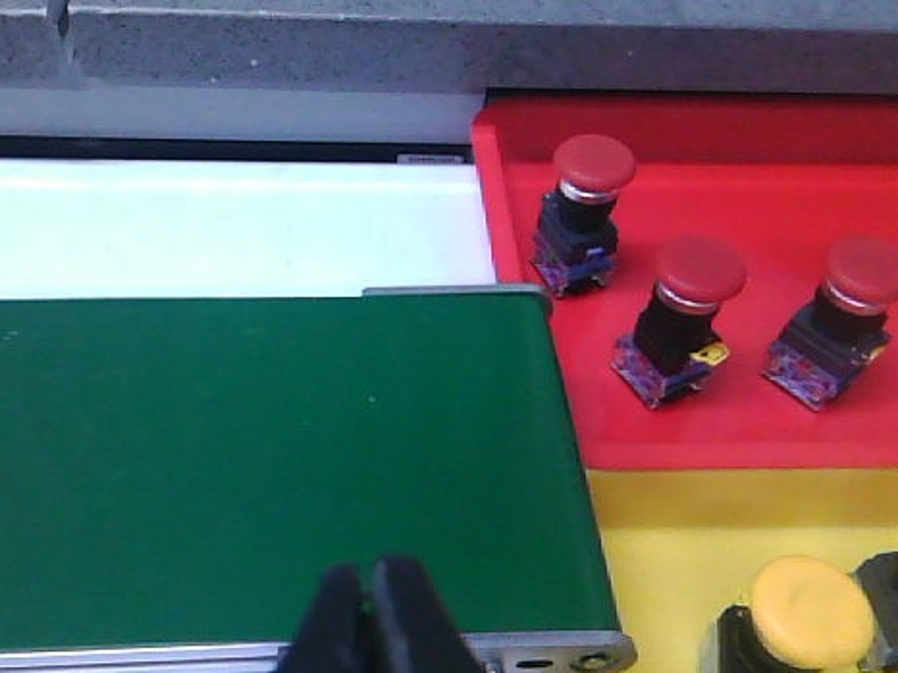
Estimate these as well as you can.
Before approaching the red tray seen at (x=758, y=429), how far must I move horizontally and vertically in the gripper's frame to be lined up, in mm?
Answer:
174 mm right, 105 mm down
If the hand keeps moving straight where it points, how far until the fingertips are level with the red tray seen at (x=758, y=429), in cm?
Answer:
30.4 cm
